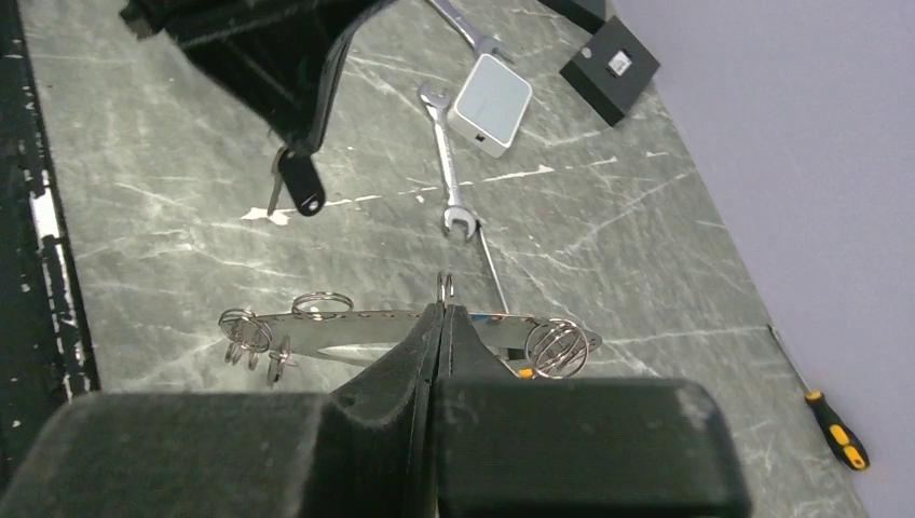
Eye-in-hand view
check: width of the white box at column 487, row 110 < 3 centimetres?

No

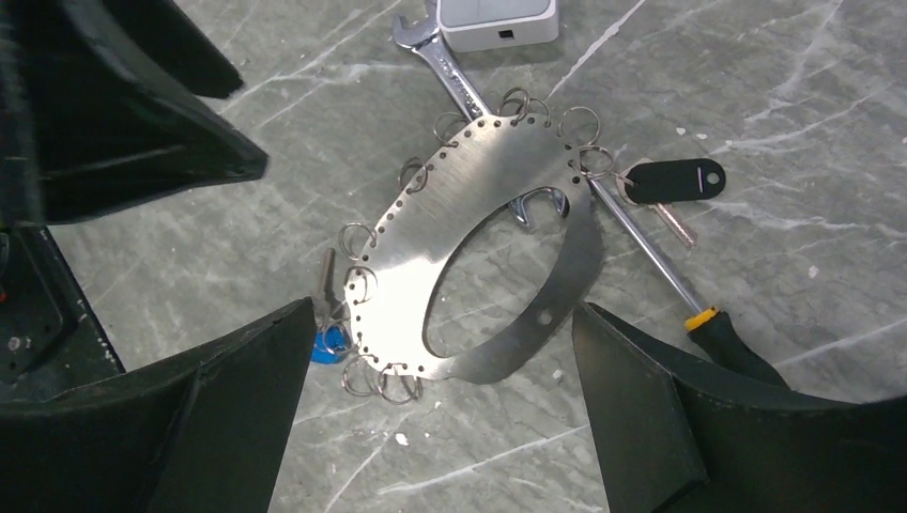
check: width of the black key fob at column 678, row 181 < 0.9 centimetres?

No

